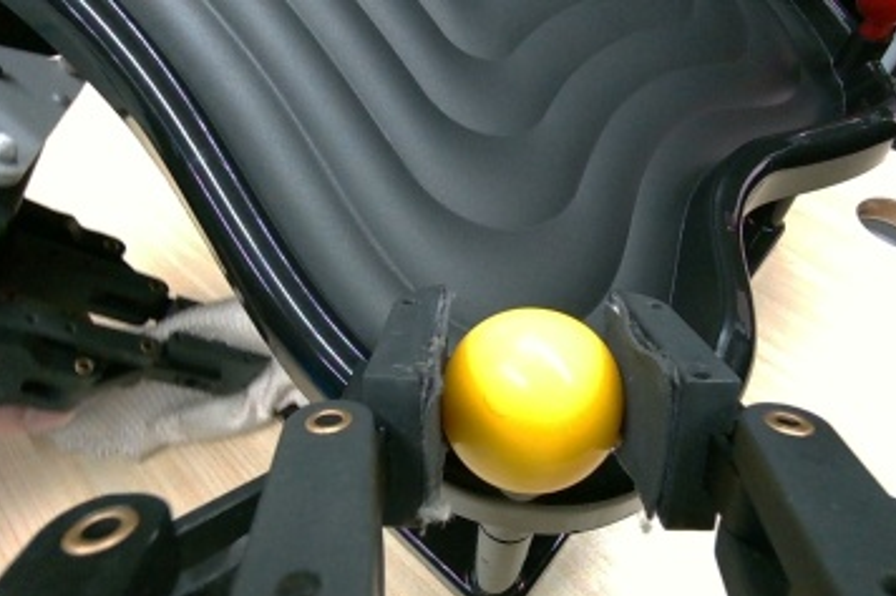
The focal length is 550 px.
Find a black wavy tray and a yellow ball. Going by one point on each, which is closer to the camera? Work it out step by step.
Black wavy tray: pixel (476, 162), depth ≈ 16.5 cm
Yellow ball: pixel (532, 401), depth ≈ 8.5 cm
Depths: 8.5 < 16.5
Closer to the camera: yellow ball
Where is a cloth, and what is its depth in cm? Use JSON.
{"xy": [162, 403], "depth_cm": 21.6}
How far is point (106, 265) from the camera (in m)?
0.201
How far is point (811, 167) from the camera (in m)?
0.186
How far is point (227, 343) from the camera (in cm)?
21.9
